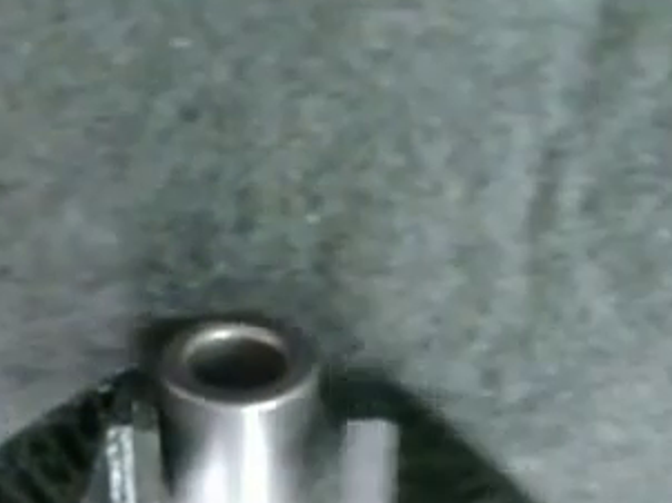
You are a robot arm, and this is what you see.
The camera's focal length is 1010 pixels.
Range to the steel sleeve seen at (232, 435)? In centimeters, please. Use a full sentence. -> From the lens, the steel sleeve seen at (232, 435) is about 12.1 cm away.
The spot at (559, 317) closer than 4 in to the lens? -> No.
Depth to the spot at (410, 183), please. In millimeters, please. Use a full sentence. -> From the lens, the spot at (410, 183) is about 132 mm away.
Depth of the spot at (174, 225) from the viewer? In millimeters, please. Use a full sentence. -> In camera coordinates, the spot at (174, 225) has a depth of 129 mm.
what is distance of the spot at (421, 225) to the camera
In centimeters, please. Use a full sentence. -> The estimated depth of the spot at (421, 225) from the camera is 13.5 cm.
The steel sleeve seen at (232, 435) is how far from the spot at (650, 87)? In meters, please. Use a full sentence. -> The estimated distance from the steel sleeve seen at (232, 435) to the spot at (650, 87) is 0.066 m.
